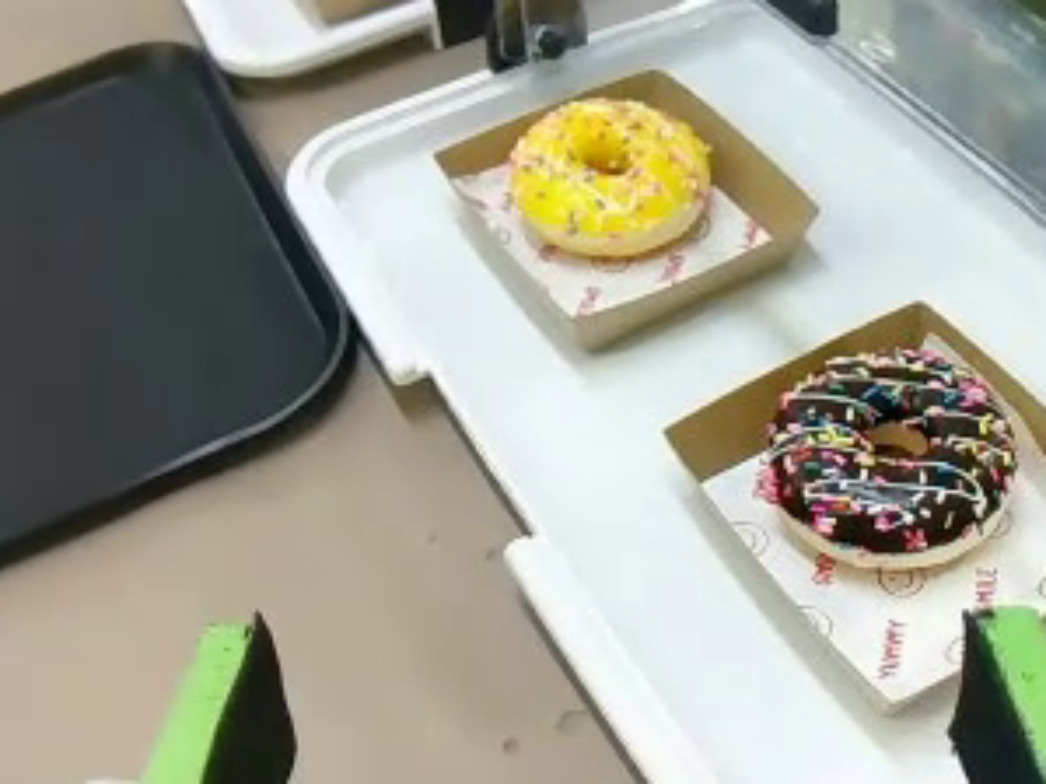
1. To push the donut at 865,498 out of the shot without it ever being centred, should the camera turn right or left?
left
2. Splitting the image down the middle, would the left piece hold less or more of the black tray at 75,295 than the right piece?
more
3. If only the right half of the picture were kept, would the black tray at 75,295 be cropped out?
yes
